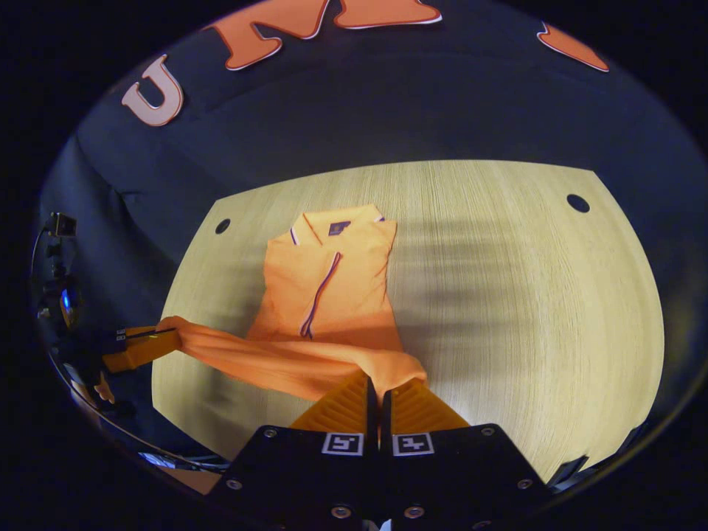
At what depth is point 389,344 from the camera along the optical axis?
31.1 cm

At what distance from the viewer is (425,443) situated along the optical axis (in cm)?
6.2

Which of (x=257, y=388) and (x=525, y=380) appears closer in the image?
(x=525, y=380)

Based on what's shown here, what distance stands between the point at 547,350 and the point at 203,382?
0.660 meters

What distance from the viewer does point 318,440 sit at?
2.65 inches

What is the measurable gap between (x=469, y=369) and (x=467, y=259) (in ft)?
0.647

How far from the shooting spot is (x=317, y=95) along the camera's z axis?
0.310 meters

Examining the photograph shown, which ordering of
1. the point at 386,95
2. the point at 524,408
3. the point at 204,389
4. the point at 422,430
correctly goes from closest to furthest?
the point at 422,430, the point at 524,408, the point at 386,95, the point at 204,389

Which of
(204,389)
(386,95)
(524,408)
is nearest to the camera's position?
(524,408)

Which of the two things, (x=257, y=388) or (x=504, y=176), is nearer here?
(x=257, y=388)

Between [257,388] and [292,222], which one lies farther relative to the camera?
[292,222]

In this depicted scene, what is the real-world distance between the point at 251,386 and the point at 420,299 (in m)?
0.356

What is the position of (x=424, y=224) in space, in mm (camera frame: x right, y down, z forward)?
(129, -87, 418)

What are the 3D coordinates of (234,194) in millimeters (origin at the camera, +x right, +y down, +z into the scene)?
(-377, -252, 646)

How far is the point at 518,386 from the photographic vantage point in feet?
0.722

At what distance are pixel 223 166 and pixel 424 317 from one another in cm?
61.9

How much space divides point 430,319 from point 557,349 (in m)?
0.209

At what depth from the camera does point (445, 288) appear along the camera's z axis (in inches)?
13.29

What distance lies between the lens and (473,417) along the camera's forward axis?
219 millimetres

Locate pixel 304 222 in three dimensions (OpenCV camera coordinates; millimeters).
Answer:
(-107, -106, 501)

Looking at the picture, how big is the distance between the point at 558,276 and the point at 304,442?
418mm

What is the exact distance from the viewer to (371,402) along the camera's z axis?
0.359 feet

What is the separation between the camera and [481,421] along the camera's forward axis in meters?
0.211
